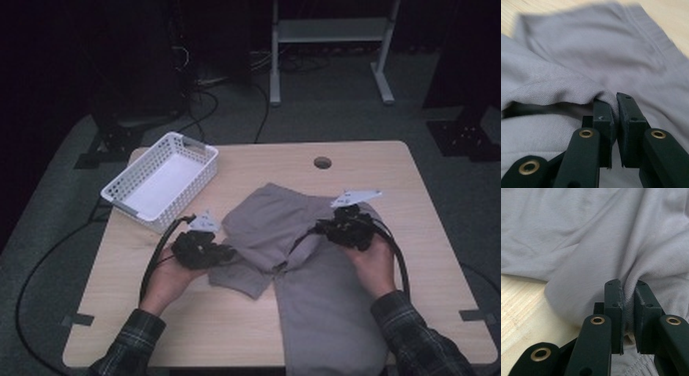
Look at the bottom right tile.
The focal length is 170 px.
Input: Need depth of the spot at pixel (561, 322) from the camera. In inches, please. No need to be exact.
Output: 6 in
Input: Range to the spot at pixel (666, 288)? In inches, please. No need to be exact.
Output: 6 in
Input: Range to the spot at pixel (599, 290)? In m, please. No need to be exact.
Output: 0.12 m
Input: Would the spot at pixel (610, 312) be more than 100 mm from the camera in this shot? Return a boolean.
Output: false
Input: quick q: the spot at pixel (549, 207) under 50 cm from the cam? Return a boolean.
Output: true
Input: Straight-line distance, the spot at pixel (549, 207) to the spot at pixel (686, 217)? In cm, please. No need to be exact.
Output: 15 cm
